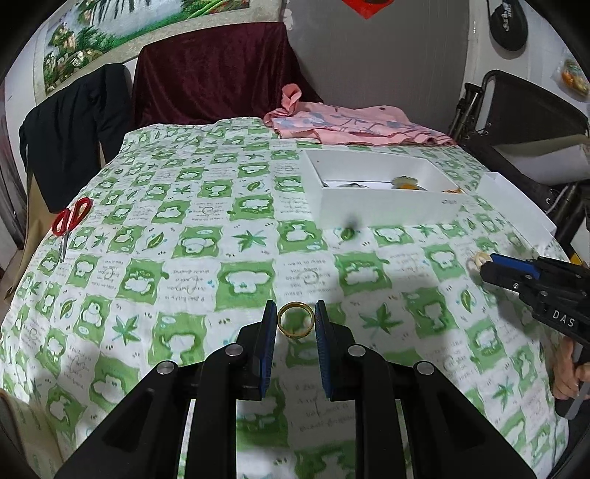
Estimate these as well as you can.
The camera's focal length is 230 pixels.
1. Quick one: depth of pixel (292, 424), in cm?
Roughly 9.9 centimetres from the viewpoint.
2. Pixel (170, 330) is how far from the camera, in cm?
Its depth is about 13.3 centimetres.
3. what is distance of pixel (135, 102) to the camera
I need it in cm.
That's 41.0 centimetres.
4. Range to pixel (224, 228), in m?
Estimated at 0.210 metres.
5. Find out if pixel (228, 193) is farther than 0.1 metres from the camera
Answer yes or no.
Yes.
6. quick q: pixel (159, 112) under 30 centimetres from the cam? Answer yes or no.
No.
